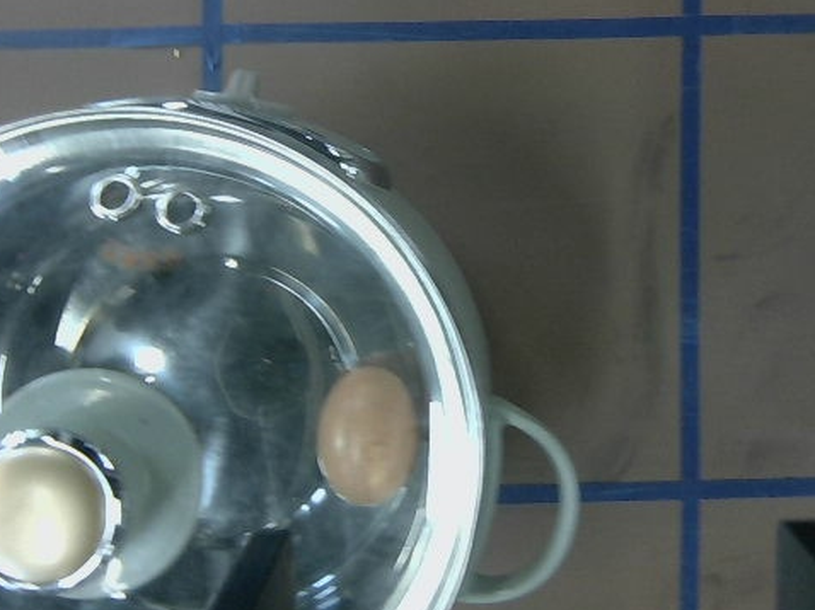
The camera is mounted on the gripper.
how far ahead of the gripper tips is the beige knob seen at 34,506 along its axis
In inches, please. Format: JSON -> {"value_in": 2.6}
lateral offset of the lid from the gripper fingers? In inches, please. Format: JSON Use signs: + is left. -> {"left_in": 5.0}
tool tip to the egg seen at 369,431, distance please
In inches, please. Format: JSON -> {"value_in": 5.4}
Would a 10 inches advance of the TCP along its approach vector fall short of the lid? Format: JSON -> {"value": false}
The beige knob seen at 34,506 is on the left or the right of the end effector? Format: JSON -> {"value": "left"}
